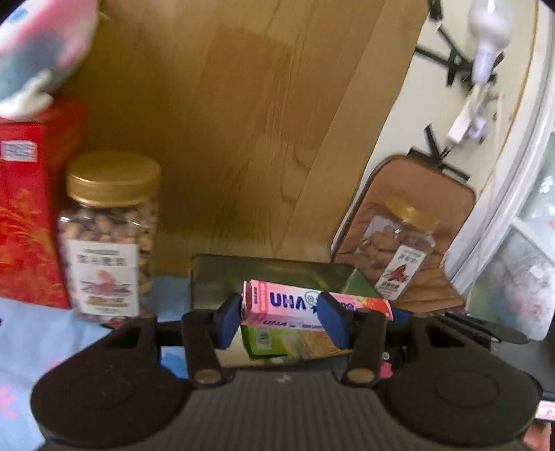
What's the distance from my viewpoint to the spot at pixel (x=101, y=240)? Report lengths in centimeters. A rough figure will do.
17 centimeters

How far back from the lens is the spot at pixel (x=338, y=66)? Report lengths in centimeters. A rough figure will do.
27 centimeters

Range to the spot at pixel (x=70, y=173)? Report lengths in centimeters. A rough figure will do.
14 centimeters

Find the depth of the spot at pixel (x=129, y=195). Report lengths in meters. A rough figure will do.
0.17 meters

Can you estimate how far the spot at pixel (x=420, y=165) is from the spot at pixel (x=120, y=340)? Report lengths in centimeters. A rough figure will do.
46 centimeters

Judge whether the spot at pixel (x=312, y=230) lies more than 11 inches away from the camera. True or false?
true

